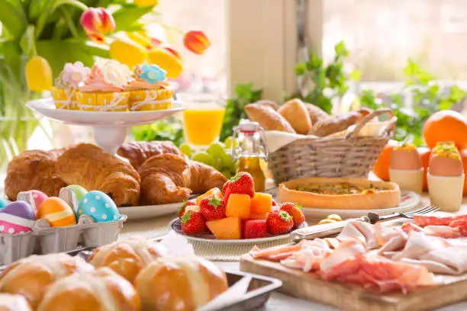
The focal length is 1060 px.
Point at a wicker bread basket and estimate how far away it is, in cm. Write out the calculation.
Position in the image: (332, 153)
Edge pixels: (271, 170), (391, 136)
Span in pixels = √((391 - 271)² + (170 - 136)²) = 125 px
Actual span ≈ 20.2 cm
Depth = focal length · actual span / span in pixels = 1060 · 20.2 / 125 = 171.3 cm
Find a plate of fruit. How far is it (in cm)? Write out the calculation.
Position in the image: (236, 216)
Edge pixels: (171, 222), (304, 216)
Span in pixels = √((304 - 171)² + (222 - 216)²) = 133 px
Actual span ≈ 17.3 cm
Depth = focal length · actual span / span in pixels = 1060 · 17.3 / 133 = 137.9 cm
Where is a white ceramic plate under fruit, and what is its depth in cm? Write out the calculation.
Position in the image: (217, 241)
Edge pixels: (169, 226), (306, 226)
Span in pixels = 306 - 169 = 137 px
Actual span ≈ 18.0 cm
Depth = focal length · actual span / span in pixels = 1060 · 18.0 / 137 = 139.3 cm
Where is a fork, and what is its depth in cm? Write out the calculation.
Position in the image: (340, 225)
Edge pixels: (290, 237), (438, 208)
Span in pixels = √((438 - 290)² + (237 - 208)²) = 151 px
Actual span ≈ 19.0 cm
Depth = focal length · actual span / span in pixels = 1060 · 19.0 / 151 = 133.4 cm
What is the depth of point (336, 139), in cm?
168.3
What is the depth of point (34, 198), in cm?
134.0
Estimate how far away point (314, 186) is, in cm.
164.6
